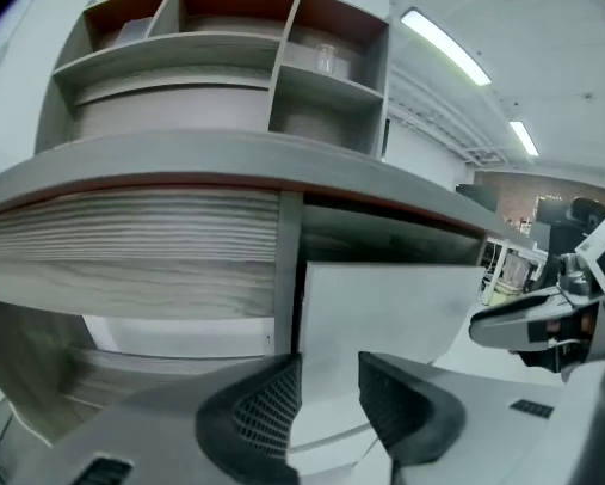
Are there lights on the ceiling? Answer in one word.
Yes
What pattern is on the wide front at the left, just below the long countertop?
Horizontal ridges or grooves
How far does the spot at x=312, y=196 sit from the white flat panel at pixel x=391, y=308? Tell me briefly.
Close to 8.4 cm.
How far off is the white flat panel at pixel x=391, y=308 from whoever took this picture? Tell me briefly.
Depth: 10.0 cm.
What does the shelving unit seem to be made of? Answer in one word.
Wood
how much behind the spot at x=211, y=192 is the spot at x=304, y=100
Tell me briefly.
I'd say 34.5 cm.
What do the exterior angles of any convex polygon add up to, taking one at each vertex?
They always add up to 360 degrees.
